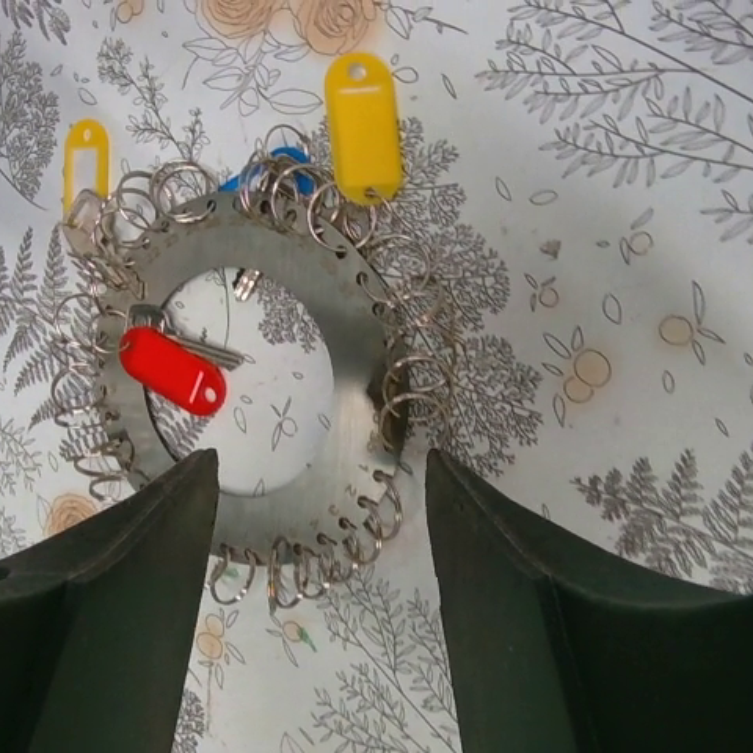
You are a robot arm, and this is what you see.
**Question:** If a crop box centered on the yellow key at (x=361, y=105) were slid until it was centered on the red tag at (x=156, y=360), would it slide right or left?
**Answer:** Left

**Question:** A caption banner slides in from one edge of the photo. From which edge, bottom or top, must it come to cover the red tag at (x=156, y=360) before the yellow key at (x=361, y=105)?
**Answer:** Bottom

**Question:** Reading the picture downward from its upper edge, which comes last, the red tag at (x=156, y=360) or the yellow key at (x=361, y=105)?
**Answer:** The red tag

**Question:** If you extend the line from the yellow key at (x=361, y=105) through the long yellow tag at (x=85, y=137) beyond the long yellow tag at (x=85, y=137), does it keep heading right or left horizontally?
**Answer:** Left

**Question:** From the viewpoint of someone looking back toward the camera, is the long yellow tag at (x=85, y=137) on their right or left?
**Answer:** Right

